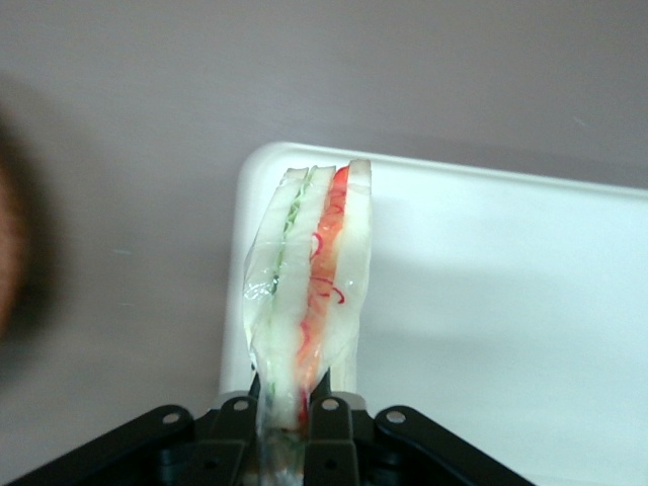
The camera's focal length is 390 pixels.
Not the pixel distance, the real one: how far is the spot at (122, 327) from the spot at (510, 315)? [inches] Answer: Close to 12.4 inches.
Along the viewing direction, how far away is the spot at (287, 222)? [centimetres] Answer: The spot at (287, 222) sits about 15.6 centimetres away.
